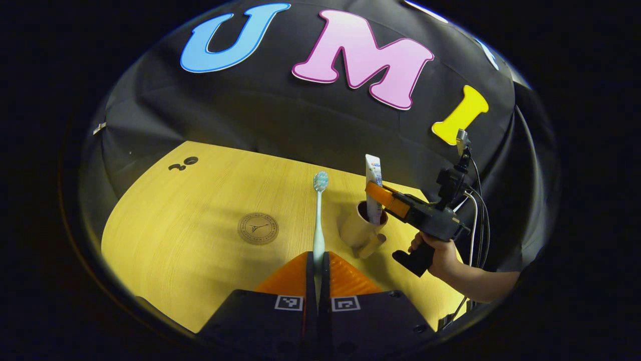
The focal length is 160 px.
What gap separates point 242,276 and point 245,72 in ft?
1.737

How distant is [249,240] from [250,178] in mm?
224

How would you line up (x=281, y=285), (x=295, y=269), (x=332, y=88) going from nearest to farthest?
(x=281, y=285) < (x=295, y=269) < (x=332, y=88)

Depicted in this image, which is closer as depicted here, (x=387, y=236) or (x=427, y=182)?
(x=387, y=236)

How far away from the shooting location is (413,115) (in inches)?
16.16

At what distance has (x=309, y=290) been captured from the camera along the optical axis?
0.254ft

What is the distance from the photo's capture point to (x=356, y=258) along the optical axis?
312mm

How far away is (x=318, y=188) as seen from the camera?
16.7 centimetres

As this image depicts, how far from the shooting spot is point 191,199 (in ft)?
1.005

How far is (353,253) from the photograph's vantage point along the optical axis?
32.2cm

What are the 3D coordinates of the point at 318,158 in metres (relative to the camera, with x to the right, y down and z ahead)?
(-0.003, -0.104, 0.562)

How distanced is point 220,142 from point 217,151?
0.042 metres

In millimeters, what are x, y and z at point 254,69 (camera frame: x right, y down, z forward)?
(-169, -337, 290)

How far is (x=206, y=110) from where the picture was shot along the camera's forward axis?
1.206 ft

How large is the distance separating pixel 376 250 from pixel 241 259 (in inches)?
11.97

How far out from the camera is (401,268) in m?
0.308

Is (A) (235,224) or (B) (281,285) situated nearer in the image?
(B) (281,285)

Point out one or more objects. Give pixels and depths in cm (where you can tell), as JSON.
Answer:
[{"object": "cup", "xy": [362, 227], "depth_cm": 29.1}, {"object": "tabletop", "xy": [165, 225]}, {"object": "toothpaste", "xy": [373, 170], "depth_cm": 27.7}, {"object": "toothbrush", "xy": [318, 220]}]
